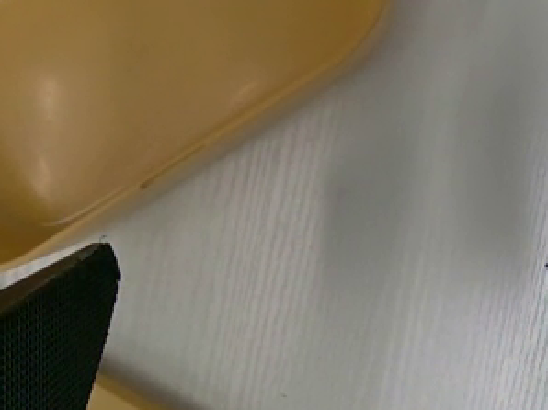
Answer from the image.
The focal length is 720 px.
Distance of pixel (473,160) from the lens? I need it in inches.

9.6 inches

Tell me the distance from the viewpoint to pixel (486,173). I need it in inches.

9.5 inches

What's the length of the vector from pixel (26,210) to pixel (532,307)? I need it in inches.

7.4 inches

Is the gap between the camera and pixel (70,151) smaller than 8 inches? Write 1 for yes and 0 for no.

0

